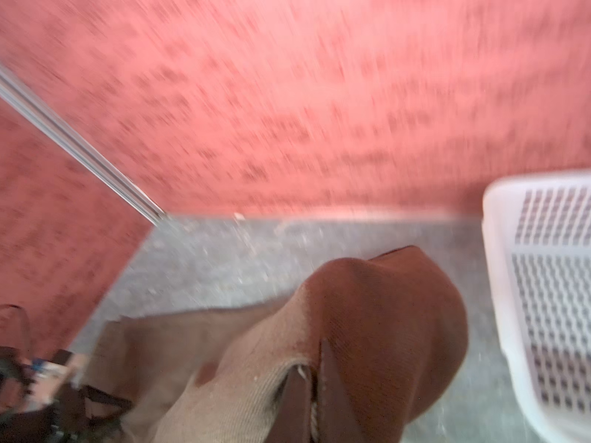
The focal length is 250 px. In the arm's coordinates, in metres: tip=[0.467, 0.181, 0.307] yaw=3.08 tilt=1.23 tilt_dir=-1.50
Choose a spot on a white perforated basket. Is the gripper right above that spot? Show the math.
White perforated basket: pixel (576, 229)
Spot straight below the gripper: (389, 427)
Offset right in the picture ≈ 0.277 m
Offset up in the picture ≈ 0.175 m
Picture right, in the arm's axes = (cos(yaw), sin(yaw)) = (cos(3.08), sin(3.08)) = (-0.998, 0.062)
Picture up, in the arm's axes = (-sin(yaw), cos(yaw)) = (-0.062, -0.998)
Move = offset right × picture right + offset up × picture up = 0.277 × (-0.998, 0.062) + 0.175 × (-0.062, -0.998) = (-0.287, -0.157) m
New position = tip + move = (0.467, 0.181) + (-0.287, -0.157) = (0.180, 0.024) m
Distance to move = √((-0.287)² + (-0.157)²) = 0.327 m
Lined up (within 0.02 m)? 0.327 ≥ 0.02, so no
